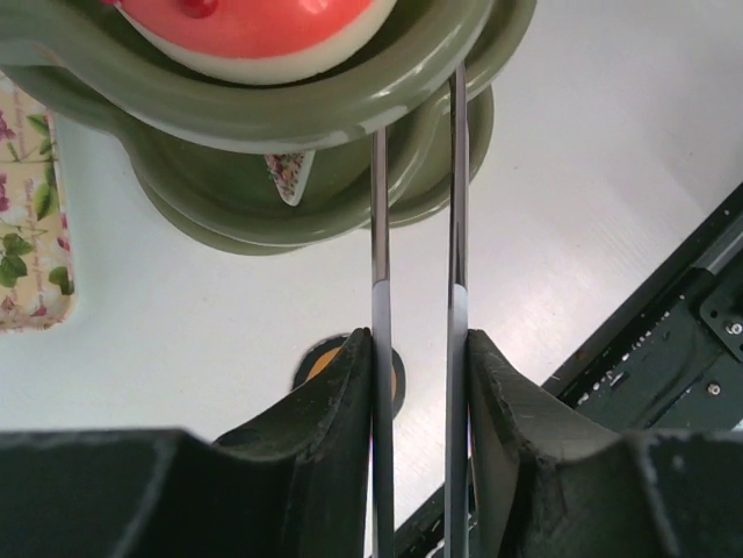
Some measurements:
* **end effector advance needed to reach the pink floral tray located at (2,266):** 14.2 cm
